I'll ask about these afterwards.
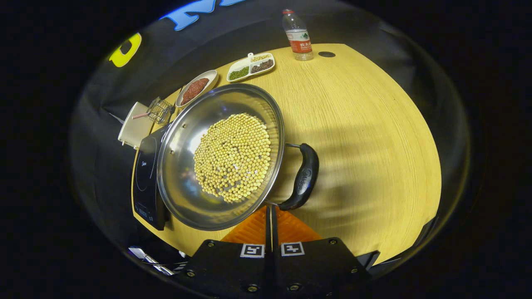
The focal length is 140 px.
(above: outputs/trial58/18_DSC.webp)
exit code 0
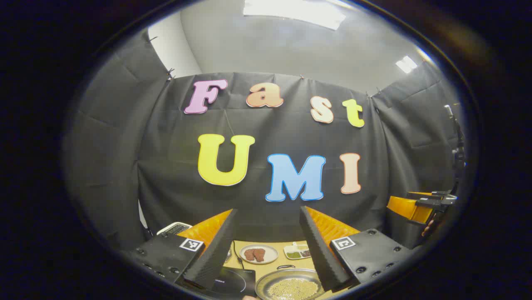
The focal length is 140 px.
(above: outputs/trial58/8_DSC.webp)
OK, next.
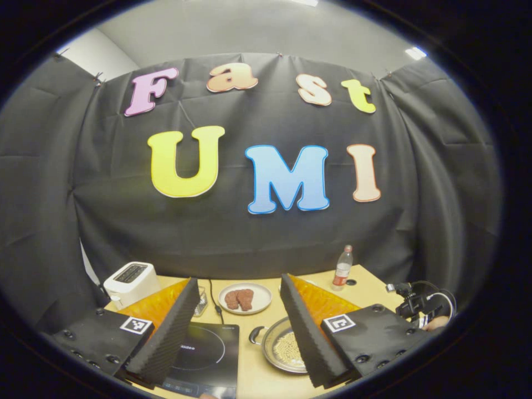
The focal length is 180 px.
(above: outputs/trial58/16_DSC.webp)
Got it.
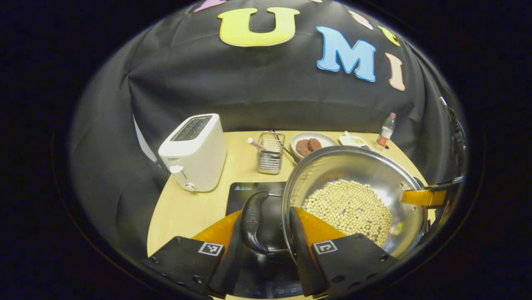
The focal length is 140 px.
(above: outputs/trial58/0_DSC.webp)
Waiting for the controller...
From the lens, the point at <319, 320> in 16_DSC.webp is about 7.8 centimetres away.
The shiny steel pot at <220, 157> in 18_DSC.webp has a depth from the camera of 23.9 centimetres.
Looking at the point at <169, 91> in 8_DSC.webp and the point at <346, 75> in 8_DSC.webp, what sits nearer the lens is the point at <169, 91> in 8_DSC.webp.
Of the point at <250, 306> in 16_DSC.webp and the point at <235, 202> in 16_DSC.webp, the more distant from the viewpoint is the point at <235, 202> in 16_DSC.webp.
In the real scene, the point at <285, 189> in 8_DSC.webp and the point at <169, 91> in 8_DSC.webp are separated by 128.4 centimetres, point to point.
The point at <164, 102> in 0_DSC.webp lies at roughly 45.9 centimetres from the camera.
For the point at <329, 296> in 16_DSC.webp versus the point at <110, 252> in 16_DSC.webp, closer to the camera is the point at <329, 296> in 16_DSC.webp.
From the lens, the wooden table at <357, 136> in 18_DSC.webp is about 19.2 centimetres away.
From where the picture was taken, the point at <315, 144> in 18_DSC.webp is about 21.3 centimetres away.
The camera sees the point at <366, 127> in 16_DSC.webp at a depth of 80.7 centimetres.
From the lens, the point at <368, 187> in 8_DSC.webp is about 77.9 centimetres away.
